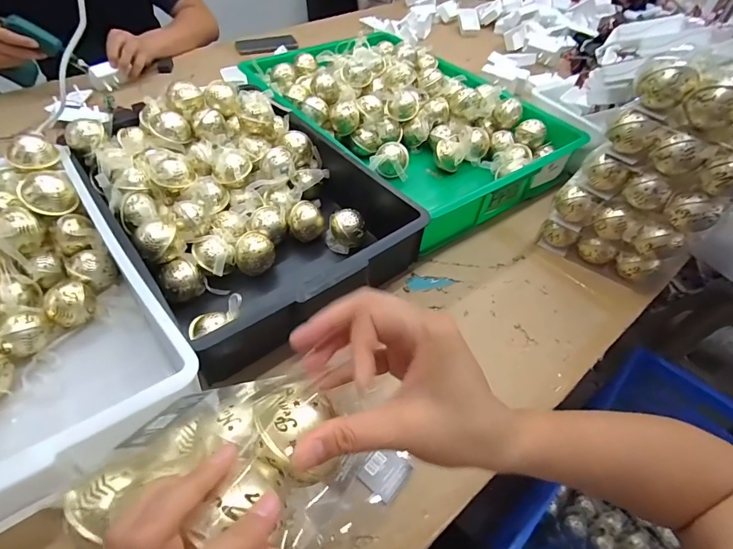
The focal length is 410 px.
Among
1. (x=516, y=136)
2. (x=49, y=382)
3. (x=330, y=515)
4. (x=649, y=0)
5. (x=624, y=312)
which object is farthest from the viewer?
(x=649, y=0)

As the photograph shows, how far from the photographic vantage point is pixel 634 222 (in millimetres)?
552

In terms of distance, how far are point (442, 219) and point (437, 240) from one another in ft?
0.11

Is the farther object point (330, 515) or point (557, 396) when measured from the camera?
point (557, 396)

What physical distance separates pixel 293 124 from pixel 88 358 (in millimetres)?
462

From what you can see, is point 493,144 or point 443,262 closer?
point 443,262

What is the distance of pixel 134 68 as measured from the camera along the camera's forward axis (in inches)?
38.00

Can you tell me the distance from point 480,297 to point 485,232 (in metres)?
0.13

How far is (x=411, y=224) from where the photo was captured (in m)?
0.54

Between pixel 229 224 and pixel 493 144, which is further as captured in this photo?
pixel 493 144

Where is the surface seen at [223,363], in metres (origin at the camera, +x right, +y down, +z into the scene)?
(-0.178, 0.110, 0.513)

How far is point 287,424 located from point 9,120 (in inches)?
42.28

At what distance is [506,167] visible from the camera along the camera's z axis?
715 mm

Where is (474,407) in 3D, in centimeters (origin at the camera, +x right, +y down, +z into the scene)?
(6.0, 7.4, 22.8)

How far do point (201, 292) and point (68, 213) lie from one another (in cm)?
19.4

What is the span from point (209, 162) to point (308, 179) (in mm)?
154

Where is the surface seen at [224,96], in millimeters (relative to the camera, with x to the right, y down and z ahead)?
(-233, -292, 677)

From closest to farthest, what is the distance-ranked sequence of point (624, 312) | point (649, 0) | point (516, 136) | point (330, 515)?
point (330, 515), point (624, 312), point (516, 136), point (649, 0)

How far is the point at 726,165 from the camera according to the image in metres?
0.45

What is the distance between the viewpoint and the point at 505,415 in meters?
0.24

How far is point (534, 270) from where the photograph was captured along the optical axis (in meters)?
0.62

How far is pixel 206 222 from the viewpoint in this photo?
22.88 inches

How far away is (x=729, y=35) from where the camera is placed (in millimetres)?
605
